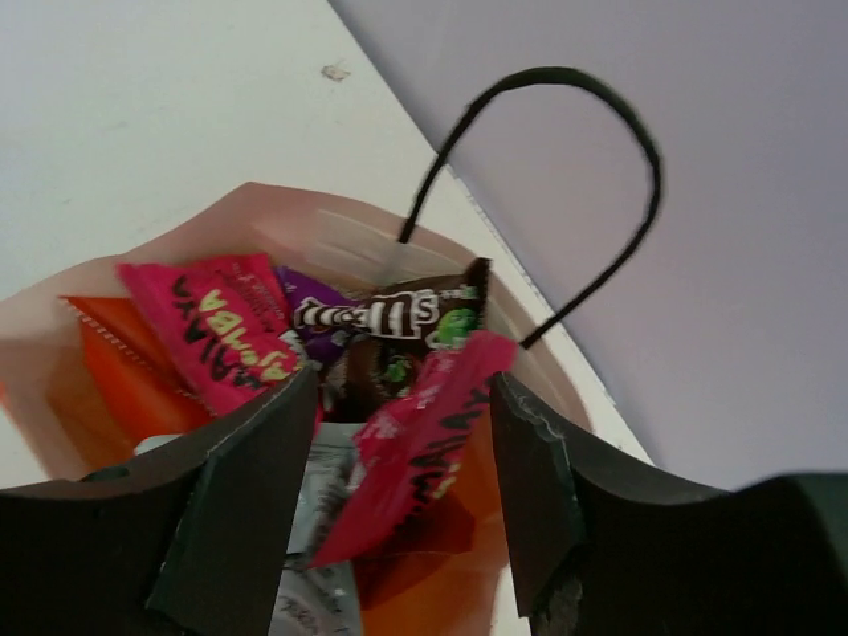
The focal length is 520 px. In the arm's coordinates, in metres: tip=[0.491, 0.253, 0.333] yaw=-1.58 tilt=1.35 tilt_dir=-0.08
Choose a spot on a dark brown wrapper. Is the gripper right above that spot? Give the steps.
Dark brown wrapper: pixel (391, 319)
Spot straight below the gripper: (378, 414)
Gap right in the image ≈ 0.009 m
Gap up in the image ≈ 0.048 m
Image right, in the arm's axes = (cos(yaw), sin(yaw)) = (cos(-1.58), sin(-1.58)) = (-0.009, -1.000)
Image up, in the arm's axes = (-sin(yaw), cos(yaw)) = (1.000, -0.009)
Move = gap right × image right + gap up × image up = 0.009 × (-0.009, -1.000) + 0.048 × (1.000, -0.009) = (0.048, -0.009) m
Target = tip + move = (0.491, 0.253) + (0.048, -0.009) = (0.539, 0.244) m
Distance to move = √(0.048² + (-0.009)²) = 0.049 m
Lined up (within 0.02 m)? 0.049 ≥ 0.02, so no
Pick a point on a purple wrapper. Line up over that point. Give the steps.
Purple wrapper: pixel (308, 296)
Spot straight below the gripper: (378, 414)
Gap right in the image ≈ -0.026 m
Gap up in the image ≈ 0.069 m
Image right, in the arm's axes = (cos(yaw), sin(yaw)) = (cos(-1.58), sin(-1.58)) = (-0.009, -1.000)
Image up, in the arm's axes = (-sin(yaw), cos(yaw)) = (1.000, -0.009)
Move = gap right × image right + gap up × image up = -0.026 × (-0.009, -1.000) + 0.069 × (1.000, -0.009) = (0.069, 0.025) m
Target = tip + move = (0.491, 0.253) + (0.069, 0.025) = (0.560, 0.278) m
Distance to move = √(0.069² + 0.025²) = 0.073 m
Lined up before the move (within 0.02 m)? 0.073 ≥ 0.02, so no
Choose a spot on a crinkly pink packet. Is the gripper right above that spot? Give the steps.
Crinkly pink packet: pixel (424, 452)
Spot straight below the gripper: (378, 414)
Gap right in the image ≈ 0.013 m
Gap up in the image ≈ -0.015 m
Image right, in the arm's axes = (cos(yaw), sin(yaw)) = (cos(-1.58), sin(-1.58)) = (-0.009, -1.000)
Image up, in the arm's axes = (-sin(yaw), cos(yaw)) = (1.000, -0.009)
Move = gap right × image right + gap up × image up = 0.013 × (-0.009, -1.000) + (-0.015) × (1.000, -0.009) = (-0.015, -0.013) m
Target = tip + move = (0.491, 0.253) + (-0.015, -0.013) = (0.476, 0.240) m
Distance to move = √((-0.015)² + (-0.013)²) = 0.01985 m
Lined up (within 0.02 m)? 0.01985 < 0.02, so yes
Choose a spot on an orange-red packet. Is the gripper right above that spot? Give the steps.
Orange-red packet: pixel (126, 372)
Spot straight below the gripper: (378, 414)
Gap right in the image ≈ -0.087 m
Gap up in the image ≈ 0.014 m
Image right, in the arm's axes = (cos(yaw), sin(yaw)) = (cos(-1.58), sin(-1.58)) = (-0.009, -1.000)
Image up, in the arm's axes = (-sin(yaw), cos(yaw)) = (1.000, -0.009)
Move = gap right × image right + gap up × image up = -0.087 × (-0.009, -1.000) + 0.014 × (1.000, -0.009) = (0.015, 0.087) m
Target = tip + move = (0.491, 0.253) + (0.015, 0.087) = (0.506, 0.340) m
Distance to move = √(0.015² + 0.087²) = 0.088 m
Lined up (within 0.02 m)? 0.088 ≥ 0.02, so no
